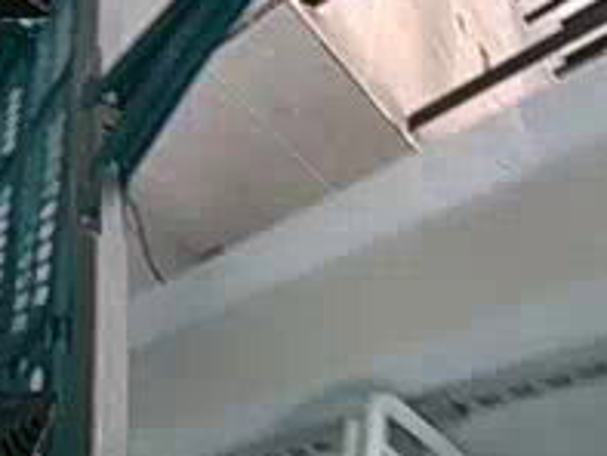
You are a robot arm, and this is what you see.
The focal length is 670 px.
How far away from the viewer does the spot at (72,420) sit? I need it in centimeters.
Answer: 19.3 centimeters
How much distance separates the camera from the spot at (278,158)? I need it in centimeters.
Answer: 104.7 centimeters
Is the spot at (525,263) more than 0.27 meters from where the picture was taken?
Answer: No
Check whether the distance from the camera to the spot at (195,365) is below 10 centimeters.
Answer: No
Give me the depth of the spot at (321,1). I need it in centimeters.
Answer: 94.0 centimeters
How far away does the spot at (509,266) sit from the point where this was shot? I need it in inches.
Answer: 8.6 inches
